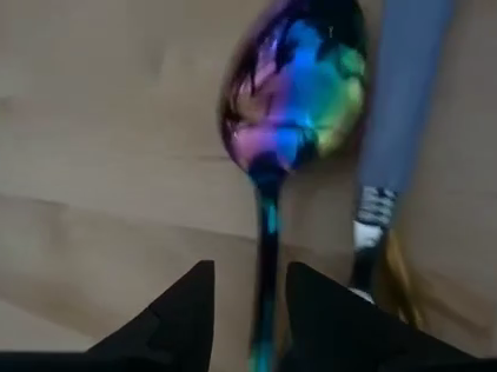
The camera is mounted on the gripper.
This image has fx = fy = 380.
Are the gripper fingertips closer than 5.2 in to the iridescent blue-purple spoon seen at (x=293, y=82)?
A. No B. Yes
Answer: B.
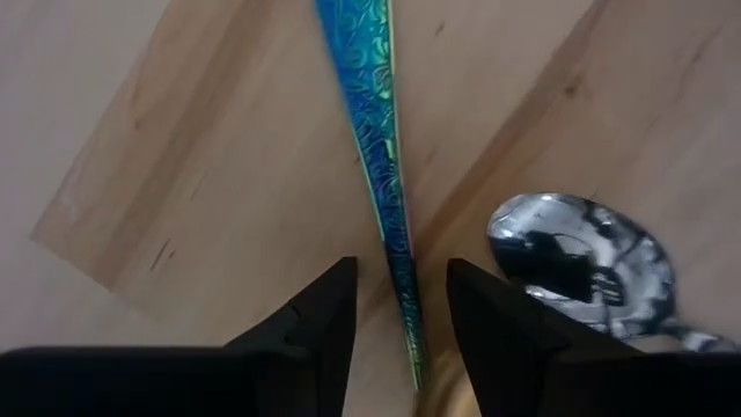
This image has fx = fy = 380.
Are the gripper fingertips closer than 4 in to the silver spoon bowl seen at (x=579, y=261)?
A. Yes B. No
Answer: A.
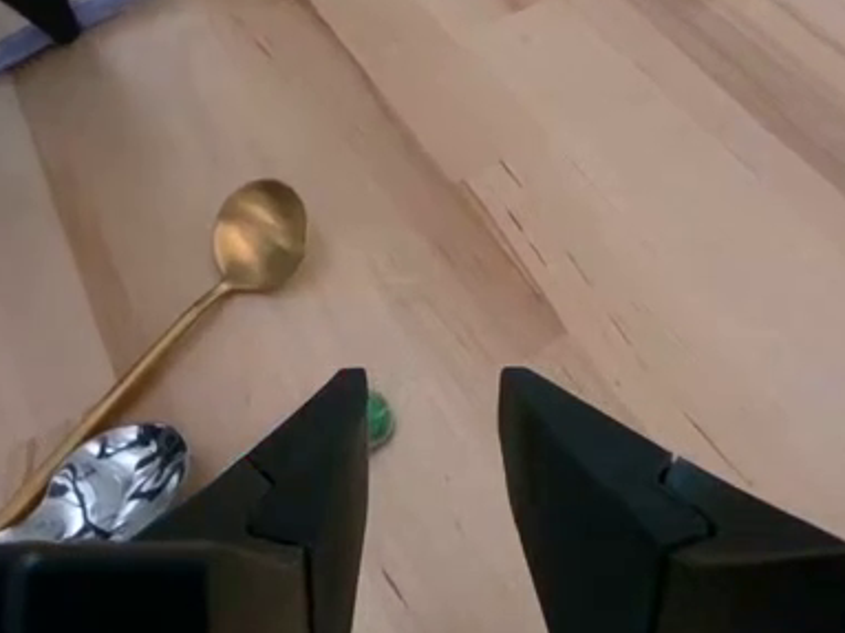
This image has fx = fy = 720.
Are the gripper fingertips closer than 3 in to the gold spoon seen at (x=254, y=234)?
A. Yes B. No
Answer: B.
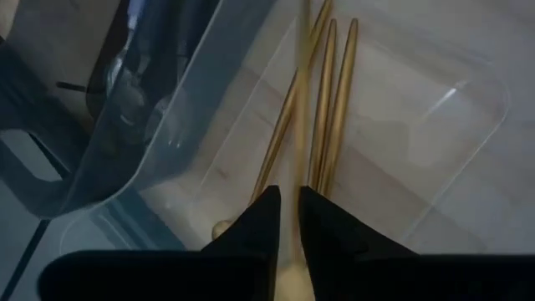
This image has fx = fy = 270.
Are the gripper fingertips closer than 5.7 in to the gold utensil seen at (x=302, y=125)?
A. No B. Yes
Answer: B.
